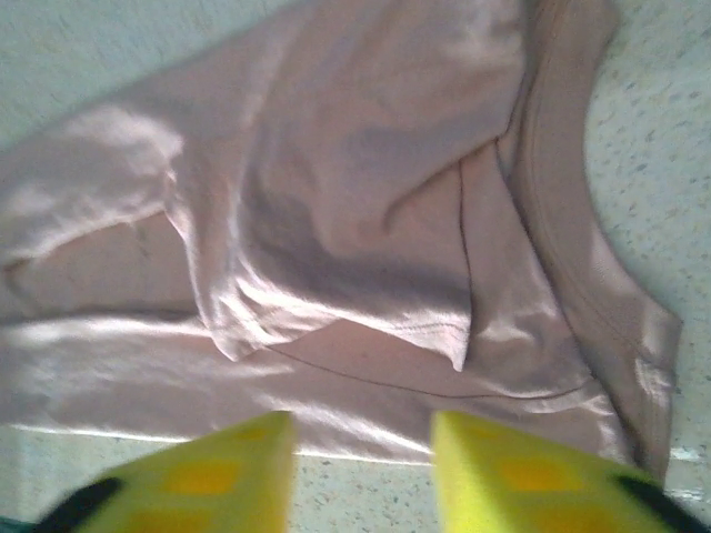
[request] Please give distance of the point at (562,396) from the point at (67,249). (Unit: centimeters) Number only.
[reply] 38.2
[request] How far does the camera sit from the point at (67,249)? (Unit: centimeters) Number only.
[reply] 36.0
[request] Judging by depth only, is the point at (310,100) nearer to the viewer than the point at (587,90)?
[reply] no
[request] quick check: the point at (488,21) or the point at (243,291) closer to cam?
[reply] point at (488,21)
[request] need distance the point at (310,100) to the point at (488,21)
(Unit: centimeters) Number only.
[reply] 10.5
